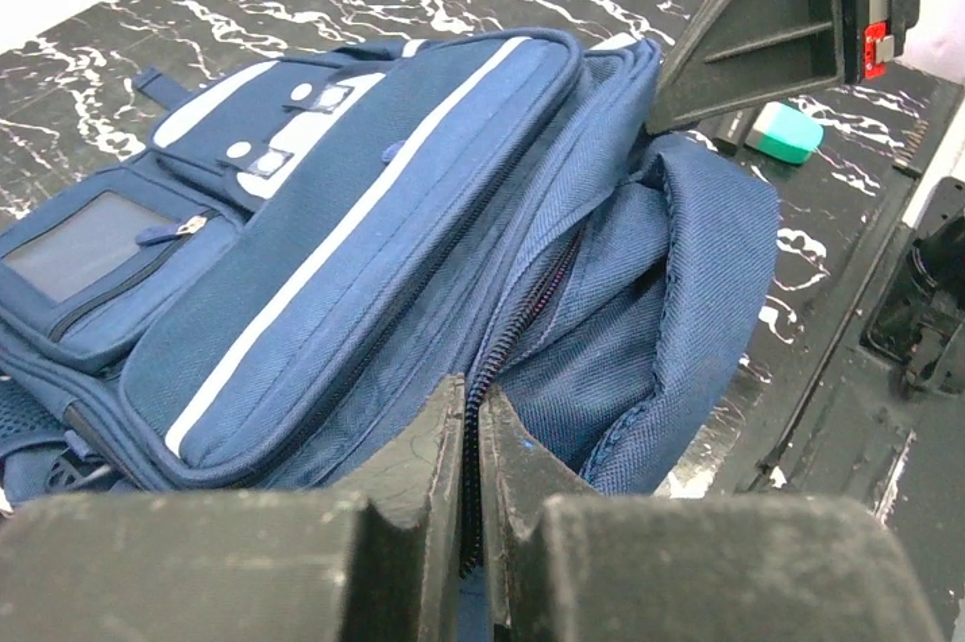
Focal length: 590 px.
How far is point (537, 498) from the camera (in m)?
0.076
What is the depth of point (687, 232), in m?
0.153
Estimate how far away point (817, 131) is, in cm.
48.9
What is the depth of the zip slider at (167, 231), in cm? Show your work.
Actual span ≈ 4.3 cm
Opposite edges: (135, 240), (207, 222)
Span in the image = √((207 - 135)² + (240 - 222)²) = 74 px
Distance from the camera = focal length × actual span / span in the image = 590 × 4.3 / 74 = 34.3 cm
